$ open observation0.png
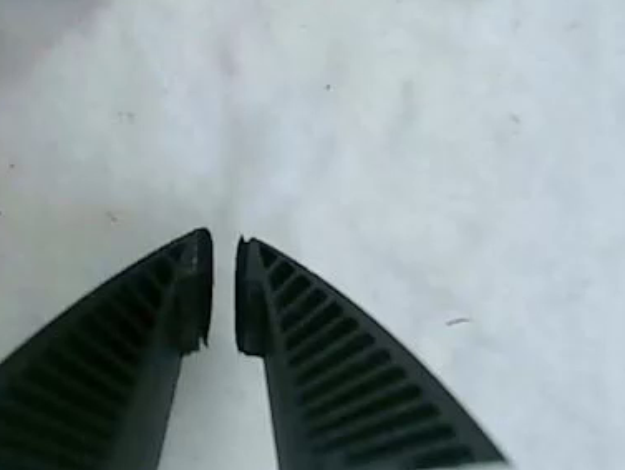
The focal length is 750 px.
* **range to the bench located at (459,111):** 15.7 centimetres.
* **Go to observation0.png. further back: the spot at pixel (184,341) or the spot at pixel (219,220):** The spot at pixel (219,220).
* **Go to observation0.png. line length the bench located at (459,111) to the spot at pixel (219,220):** 5.5 centimetres.
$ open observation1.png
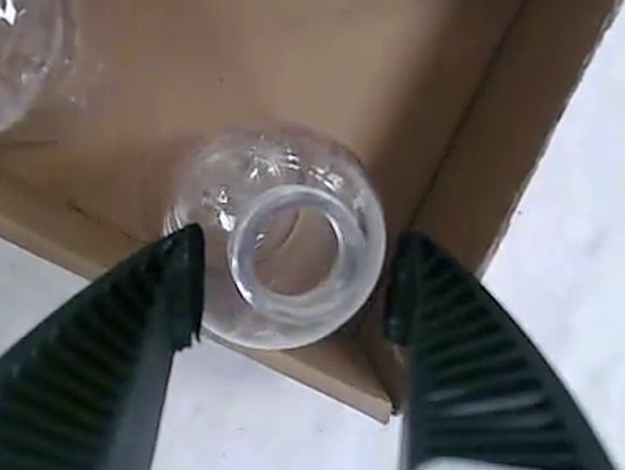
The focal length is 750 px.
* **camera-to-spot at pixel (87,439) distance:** 9.1 centimetres.
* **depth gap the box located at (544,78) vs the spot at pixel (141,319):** 8.0 centimetres.
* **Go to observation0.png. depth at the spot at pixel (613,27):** 16.2 centimetres.
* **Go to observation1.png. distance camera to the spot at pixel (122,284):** 12.0 centimetres.
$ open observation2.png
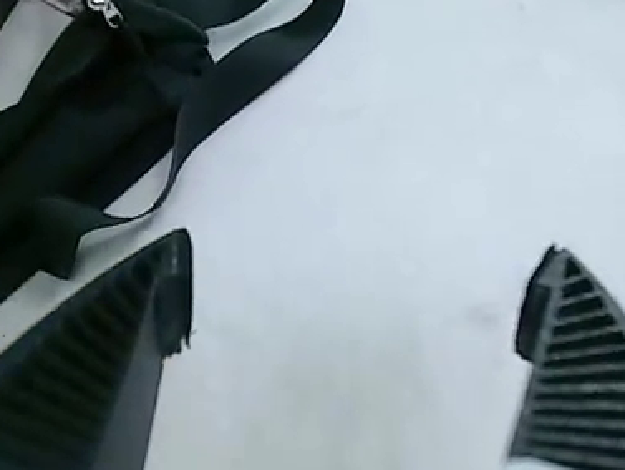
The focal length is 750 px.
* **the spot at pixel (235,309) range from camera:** 42.0 centimetres.
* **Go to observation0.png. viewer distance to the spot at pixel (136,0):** 14.7 centimetres.
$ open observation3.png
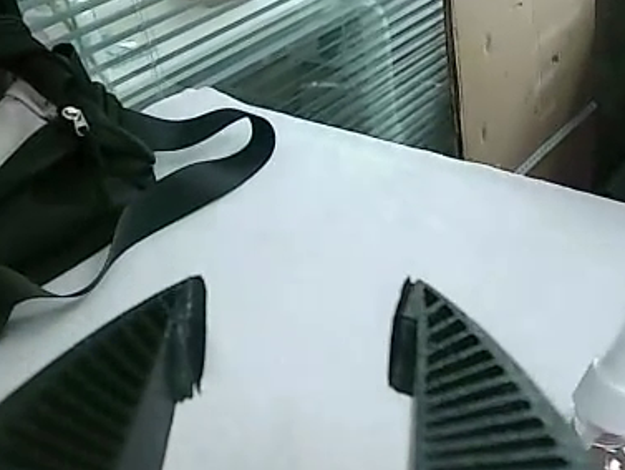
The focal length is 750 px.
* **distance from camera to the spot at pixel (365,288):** 53.6 centimetres.
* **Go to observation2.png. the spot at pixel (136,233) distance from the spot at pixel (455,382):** 23.3 centimetres.
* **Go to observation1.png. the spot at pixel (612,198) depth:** 24.4 centimetres.
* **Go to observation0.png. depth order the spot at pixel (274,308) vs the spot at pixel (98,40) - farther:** The spot at pixel (98,40).
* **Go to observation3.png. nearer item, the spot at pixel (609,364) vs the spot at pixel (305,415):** The spot at pixel (609,364).
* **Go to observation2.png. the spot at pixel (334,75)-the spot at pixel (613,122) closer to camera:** The spot at pixel (613,122).
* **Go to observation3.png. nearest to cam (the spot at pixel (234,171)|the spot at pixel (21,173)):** The spot at pixel (21,173).
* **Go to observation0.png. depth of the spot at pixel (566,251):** 16.0 centimetres.
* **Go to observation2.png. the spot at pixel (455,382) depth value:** 34.9 centimetres.
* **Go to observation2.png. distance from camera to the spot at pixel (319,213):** 45.8 centimetres.
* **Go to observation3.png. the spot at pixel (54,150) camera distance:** 54.3 centimetres.
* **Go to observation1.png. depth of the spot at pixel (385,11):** 22.6 centimetres.
